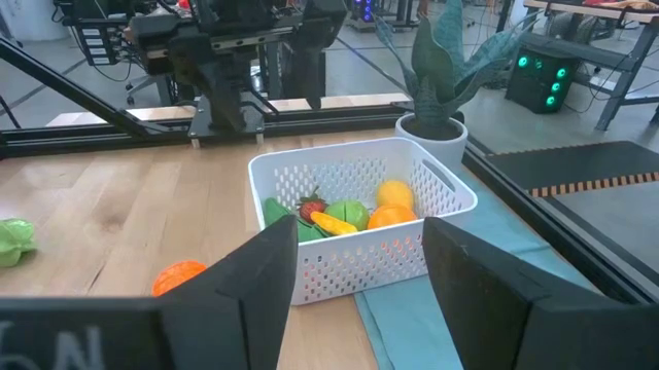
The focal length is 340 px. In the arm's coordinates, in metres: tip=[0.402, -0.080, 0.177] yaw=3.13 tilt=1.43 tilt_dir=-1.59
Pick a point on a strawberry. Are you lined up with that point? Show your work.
Strawberry: at (312, 205)
Spot straight below the gripper: below the picture
Gap right in the picture ≈ -0.028 m
Gap up in the picture ≈ 0.230 m
Picture right, in the arm's axes = (cos(yaw), sin(yaw)) = (cos(3.13), sin(3.13)) = (-1.000, 0.012)
Picture up, in the arm's axes = (-sin(yaw), cos(yaw)) = (-0.012, -1.000)
Move = gap right · picture right + gap up · picture up = -0.028 · (-1.000, 0.012) + 0.230 · (-0.012, -1.000) = (0.025, -0.230) m
New position = tip + move = (0.402, -0.080) + (0.025, -0.230) = (0.427, -0.310) m
Distance to move = √(0.025² + (-0.230)²) = 0.231 m
Lined up (within 0.02 m)? 0.231 ≥ 0.02, so no
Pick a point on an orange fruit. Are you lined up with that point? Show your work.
Orange fruit: at (389, 215)
Spot straight below the gripper: below the picture
Gap right in the picture ≈ 0.052 m
Gap up in the picture ≈ 0.194 m
Picture right, in the arm's axes = (cos(yaw), sin(yaw)) = (cos(3.13), sin(3.13)) = (-1.000, 0.012)
Picture up, in the arm's axes = (-sin(yaw), cos(yaw)) = (-0.012, -1.000)
Move = gap right · picture right + gap up · picture up = 0.052 · (-1.000, 0.012) + 0.194 · (-0.012, -1.000) = (-0.054, -0.193) m
New position = tip + move = (0.402, -0.080) + (-0.054, -0.193) = (0.348, -0.273) m
Distance to move = √((-0.054)² + (-0.193)²) = 0.200 m
Lined up (within 0.02 m)? 0.200 ≥ 0.02, so no
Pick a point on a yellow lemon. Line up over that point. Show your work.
Yellow lemon: at (394, 191)
Spot straight below the gripper: below the picture
Gap right in the picture ≈ 0.067 m
Gap up in the picture ≈ 0.247 m
Picture right, in the arm's axes = (cos(yaw), sin(yaw)) = (cos(3.13), sin(3.13)) = (-1.000, 0.012)
Picture up, in the arm's axes = (-sin(yaw), cos(yaw)) = (-0.012, -1.000)
Move = gap right · picture right + gap up · picture up = 0.067 · (-1.000, 0.012) + 0.247 · (-0.012, -1.000) = (-0.070, -0.246) m
New position = tip + move = (0.402, -0.080) + (-0.070, -0.246) = (0.332, -0.326) m
Distance to move = √((-0.070)² + (-0.246)²) = 0.256 m
Lined up before the move (within 0.02 m)? 0.256 ≥ 0.02, so no
